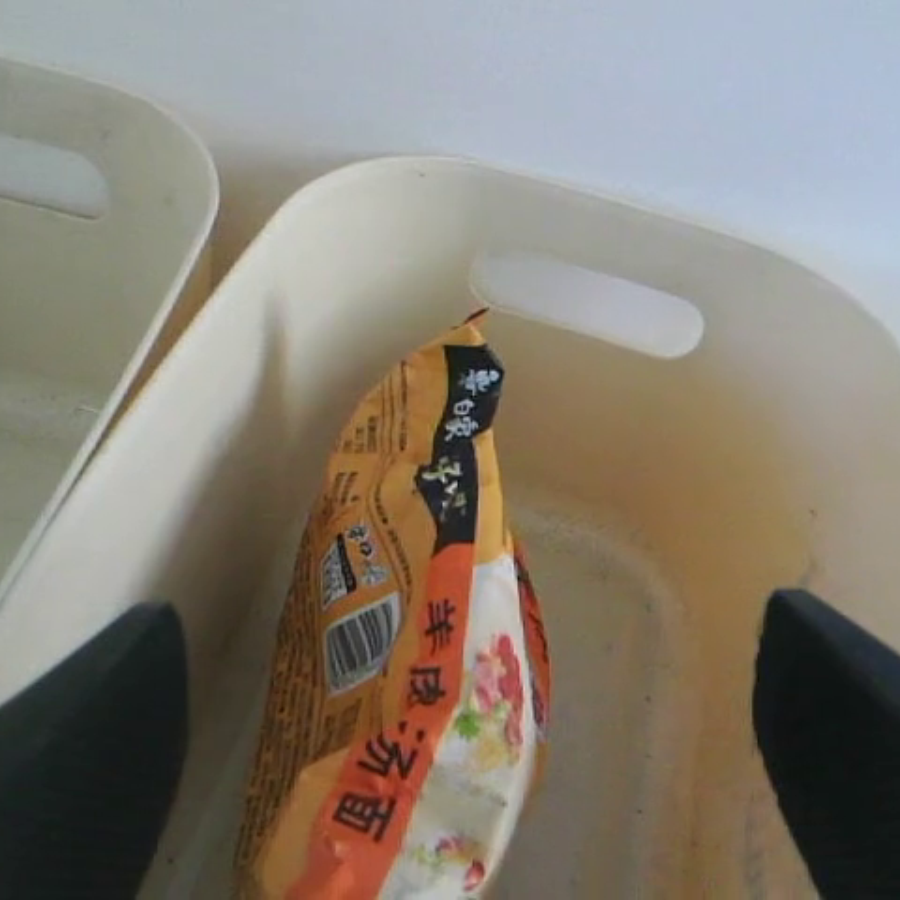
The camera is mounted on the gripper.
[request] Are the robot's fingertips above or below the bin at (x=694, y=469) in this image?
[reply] below
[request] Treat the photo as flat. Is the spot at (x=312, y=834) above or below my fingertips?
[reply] below
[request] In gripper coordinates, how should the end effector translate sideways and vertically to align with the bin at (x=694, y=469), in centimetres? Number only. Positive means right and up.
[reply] 7.9, -6.3
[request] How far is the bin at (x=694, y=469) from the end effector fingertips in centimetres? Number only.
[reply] 22.5
